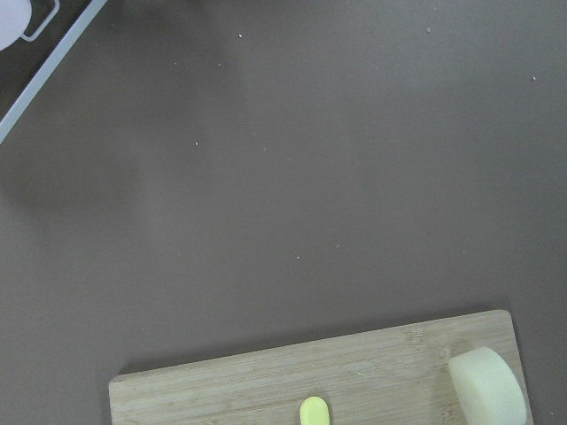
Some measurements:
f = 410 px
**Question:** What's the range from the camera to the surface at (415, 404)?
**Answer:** 0.331 m

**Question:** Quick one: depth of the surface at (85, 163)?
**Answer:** 0.356 m

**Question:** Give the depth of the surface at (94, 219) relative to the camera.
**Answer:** 0.350 m

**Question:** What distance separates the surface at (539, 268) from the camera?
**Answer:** 0.375 m

